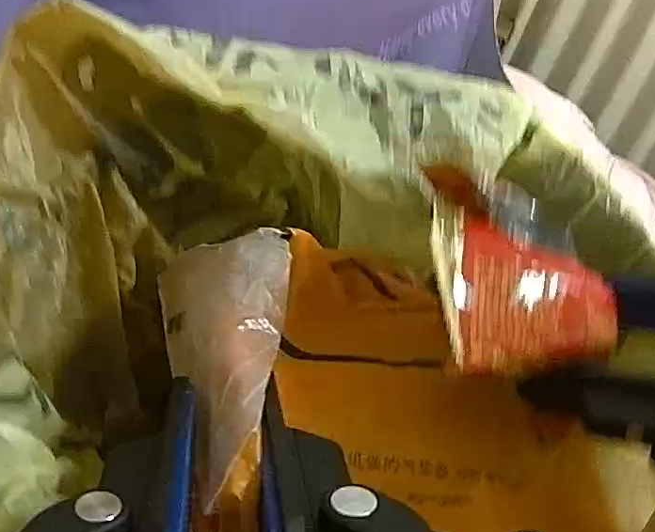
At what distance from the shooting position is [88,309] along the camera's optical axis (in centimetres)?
13.7

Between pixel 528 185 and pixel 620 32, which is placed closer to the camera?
pixel 528 185

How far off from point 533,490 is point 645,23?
6.110ft

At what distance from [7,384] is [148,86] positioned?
0.264 ft

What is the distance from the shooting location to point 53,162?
123mm

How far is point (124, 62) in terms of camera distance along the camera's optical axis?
0.419ft

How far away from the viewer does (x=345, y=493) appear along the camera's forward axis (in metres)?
0.080

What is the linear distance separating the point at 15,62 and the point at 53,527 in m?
0.095

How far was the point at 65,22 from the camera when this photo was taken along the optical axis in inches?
4.40

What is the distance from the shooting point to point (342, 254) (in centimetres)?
17.3

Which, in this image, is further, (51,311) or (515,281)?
(515,281)

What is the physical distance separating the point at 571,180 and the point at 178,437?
6.60 inches

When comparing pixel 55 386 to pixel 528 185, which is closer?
pixel 55 386

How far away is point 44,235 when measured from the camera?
0.121m

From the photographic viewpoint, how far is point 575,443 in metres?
0.151

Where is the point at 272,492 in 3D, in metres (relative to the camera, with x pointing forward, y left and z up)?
(0.082, 0.007, -0.034)

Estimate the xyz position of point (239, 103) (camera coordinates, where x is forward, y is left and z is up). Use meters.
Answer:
(0.143, 0.022, 0.042)

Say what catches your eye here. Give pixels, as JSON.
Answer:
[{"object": "orange snack bag", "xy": [411, 410]}]
